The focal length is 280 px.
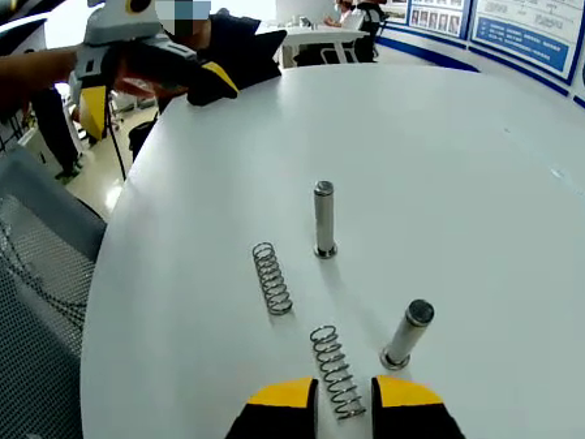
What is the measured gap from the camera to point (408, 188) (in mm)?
241

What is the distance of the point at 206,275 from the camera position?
193 mm

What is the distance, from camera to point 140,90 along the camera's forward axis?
0.267m

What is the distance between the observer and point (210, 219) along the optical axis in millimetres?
238

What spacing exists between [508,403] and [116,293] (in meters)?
0.290

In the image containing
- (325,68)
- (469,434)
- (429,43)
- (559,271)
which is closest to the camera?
(469,434)

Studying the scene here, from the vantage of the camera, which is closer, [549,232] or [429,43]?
[549,232]

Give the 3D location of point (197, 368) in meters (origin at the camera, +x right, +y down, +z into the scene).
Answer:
(-0.061, 0.086, 0.142)

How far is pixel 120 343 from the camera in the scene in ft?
0.515

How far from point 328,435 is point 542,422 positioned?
5.18 inches

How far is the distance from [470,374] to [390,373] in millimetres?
50

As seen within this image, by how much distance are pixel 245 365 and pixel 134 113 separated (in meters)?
4.462

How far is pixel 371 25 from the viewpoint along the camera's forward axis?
76.42 inches

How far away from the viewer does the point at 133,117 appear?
3.333 m

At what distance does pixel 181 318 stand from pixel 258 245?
7.4 centimetres

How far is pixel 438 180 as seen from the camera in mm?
247

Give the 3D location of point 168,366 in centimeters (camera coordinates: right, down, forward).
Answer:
(-8.3, 8.8, 14.3)

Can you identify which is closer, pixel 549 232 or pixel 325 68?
pixel 549 232

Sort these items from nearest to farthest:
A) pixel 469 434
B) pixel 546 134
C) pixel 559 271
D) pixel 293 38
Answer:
pixel 469 434 < pixel 559 271 < pixel 546 134 < pixel 293 38

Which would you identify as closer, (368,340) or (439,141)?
(368,340)

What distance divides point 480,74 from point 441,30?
7.946 feet

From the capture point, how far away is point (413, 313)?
0.093 meters

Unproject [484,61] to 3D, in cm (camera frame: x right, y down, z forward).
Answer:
(168.6, -159.2, 182.8)
